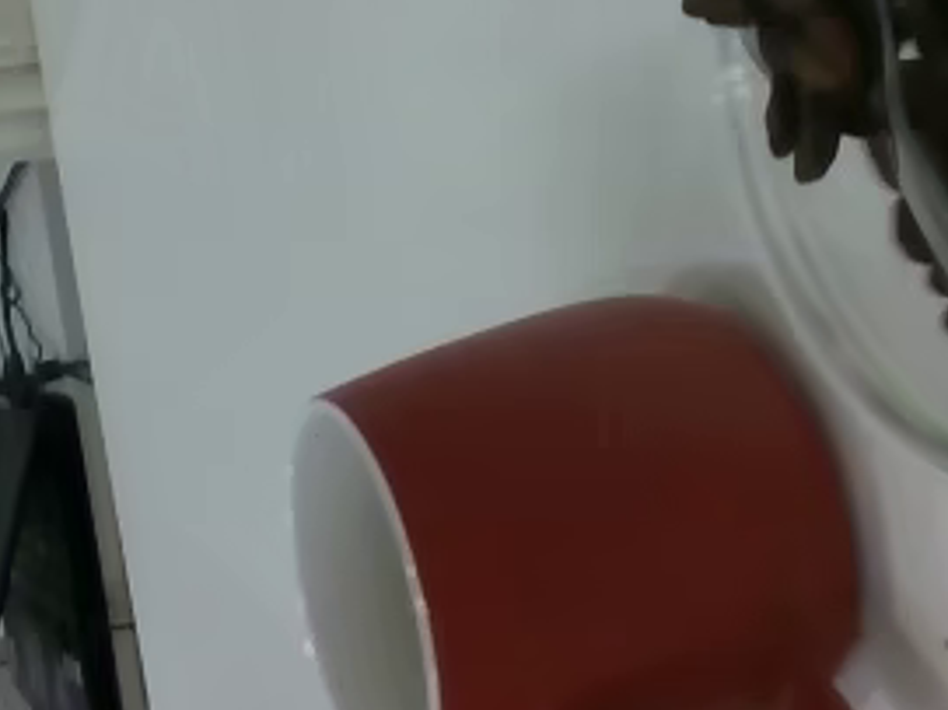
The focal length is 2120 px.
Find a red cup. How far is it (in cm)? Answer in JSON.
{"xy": [578, 529], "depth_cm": 37.0}
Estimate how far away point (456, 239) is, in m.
0.55
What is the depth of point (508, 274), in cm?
52.6
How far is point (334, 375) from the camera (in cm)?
67.2
